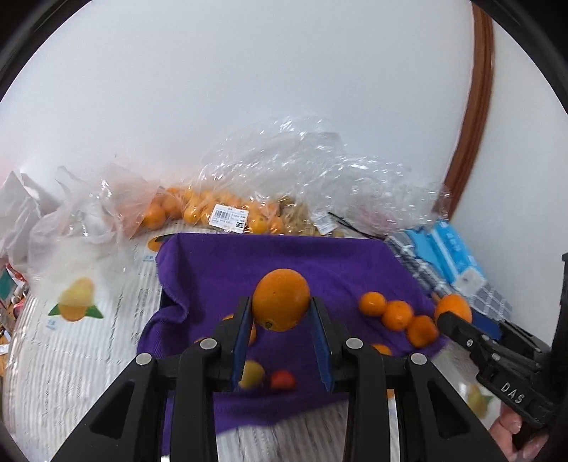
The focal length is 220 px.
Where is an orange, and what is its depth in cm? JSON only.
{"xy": [281, 299], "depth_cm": 10.8}
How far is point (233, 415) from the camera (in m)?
0.118
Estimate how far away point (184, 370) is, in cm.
6.1
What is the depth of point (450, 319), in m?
0.124
